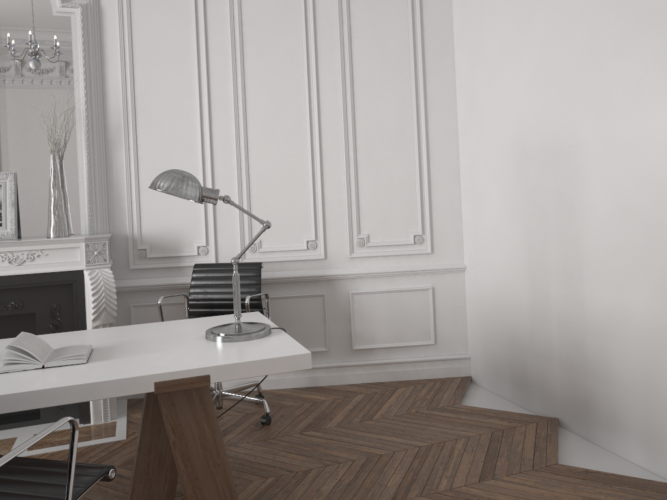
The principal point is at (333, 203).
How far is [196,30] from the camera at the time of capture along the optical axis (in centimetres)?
399

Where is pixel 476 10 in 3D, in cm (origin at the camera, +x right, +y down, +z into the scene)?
(95, -129, 384)

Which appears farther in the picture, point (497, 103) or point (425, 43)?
point (425, 43)

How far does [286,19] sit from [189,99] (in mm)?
877

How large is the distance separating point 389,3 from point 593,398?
283cm

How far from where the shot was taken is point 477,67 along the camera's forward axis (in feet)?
12.7

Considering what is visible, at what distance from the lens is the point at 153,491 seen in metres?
2.25

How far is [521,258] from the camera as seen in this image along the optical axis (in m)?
3.51

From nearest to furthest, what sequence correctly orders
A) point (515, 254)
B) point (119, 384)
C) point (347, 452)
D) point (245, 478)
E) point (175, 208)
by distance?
point (119, 384) → point (245, 478) → point (347, 452) → point (515, 254) → point (175, 208)

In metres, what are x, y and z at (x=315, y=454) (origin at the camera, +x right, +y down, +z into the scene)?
(-0.09, 1.28, 2.94)

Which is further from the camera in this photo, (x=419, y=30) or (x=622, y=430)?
(x=419, y=30)

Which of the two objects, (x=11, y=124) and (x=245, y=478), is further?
(x=11, y=124)

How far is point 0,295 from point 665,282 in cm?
360

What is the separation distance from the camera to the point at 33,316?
3.75m

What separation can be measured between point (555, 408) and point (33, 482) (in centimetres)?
271

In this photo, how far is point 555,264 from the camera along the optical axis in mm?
3227

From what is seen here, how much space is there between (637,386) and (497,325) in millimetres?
1099

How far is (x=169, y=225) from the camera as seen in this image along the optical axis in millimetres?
3983

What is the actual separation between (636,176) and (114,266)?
10.6ft

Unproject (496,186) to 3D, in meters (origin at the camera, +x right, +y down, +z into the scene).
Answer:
(1.05, -0.11, 3.71)

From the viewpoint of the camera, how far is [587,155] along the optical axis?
2.96 m

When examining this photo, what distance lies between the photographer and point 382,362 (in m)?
4.05

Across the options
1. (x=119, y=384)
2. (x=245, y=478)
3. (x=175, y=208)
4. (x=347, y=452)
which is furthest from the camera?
(x=175, y=208)
